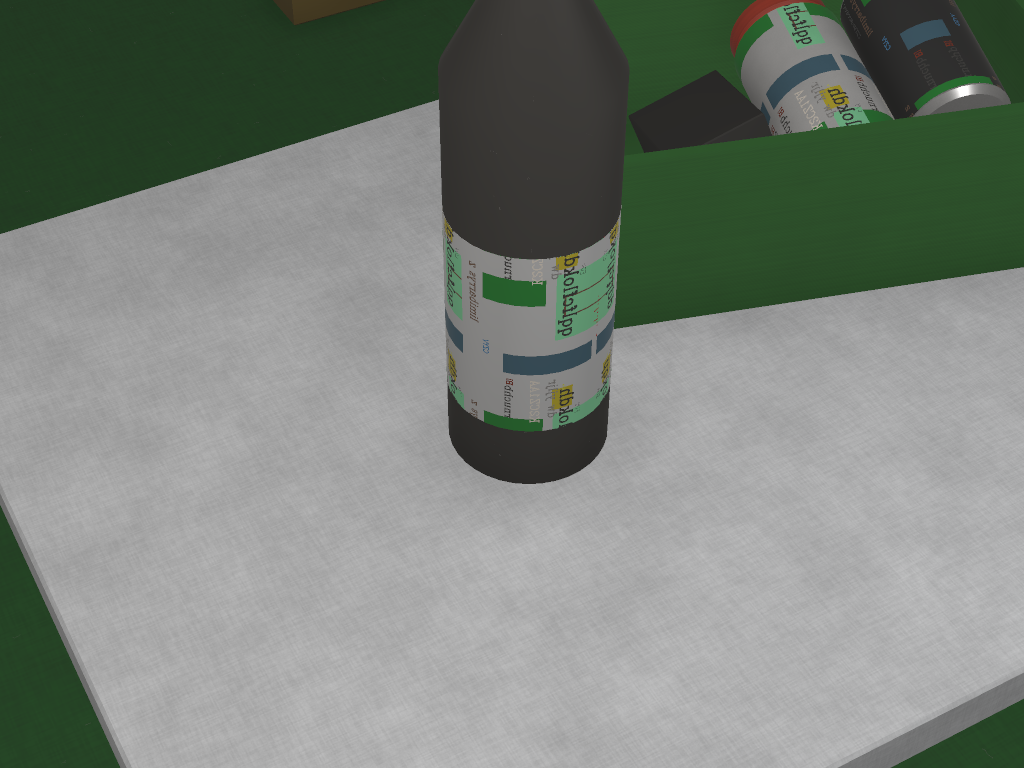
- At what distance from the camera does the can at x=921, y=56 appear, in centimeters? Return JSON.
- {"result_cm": 100.1}
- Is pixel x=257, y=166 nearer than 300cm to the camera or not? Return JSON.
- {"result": true}
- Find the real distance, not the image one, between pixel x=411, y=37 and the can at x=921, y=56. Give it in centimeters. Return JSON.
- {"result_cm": 146.5}
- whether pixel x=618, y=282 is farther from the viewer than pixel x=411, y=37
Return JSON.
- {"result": false}
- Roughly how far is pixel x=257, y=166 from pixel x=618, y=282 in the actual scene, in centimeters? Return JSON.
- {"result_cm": 27.9}
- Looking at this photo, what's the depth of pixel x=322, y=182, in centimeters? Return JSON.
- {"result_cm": 110.3}
